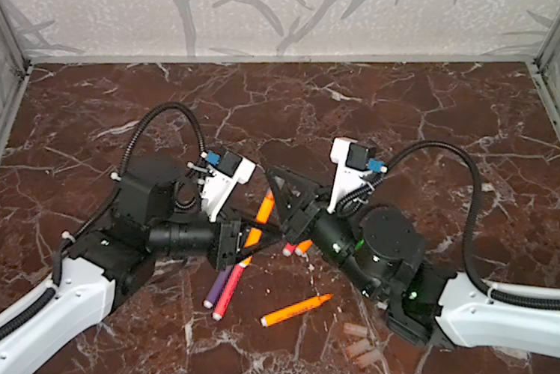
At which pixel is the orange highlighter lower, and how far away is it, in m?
(281, 313), 0.878 m
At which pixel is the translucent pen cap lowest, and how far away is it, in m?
(361, 349), 0.840 m
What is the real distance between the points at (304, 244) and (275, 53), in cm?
65.3
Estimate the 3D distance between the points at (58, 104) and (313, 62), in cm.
56.3
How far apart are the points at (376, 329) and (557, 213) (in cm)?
41.2
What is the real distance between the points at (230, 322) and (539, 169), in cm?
65.5
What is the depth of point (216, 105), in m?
1.159
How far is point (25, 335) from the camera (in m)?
0.487
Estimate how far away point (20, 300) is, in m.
0.521
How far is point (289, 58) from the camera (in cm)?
127.2
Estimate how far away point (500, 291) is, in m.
0.560
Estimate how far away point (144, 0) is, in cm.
115.9
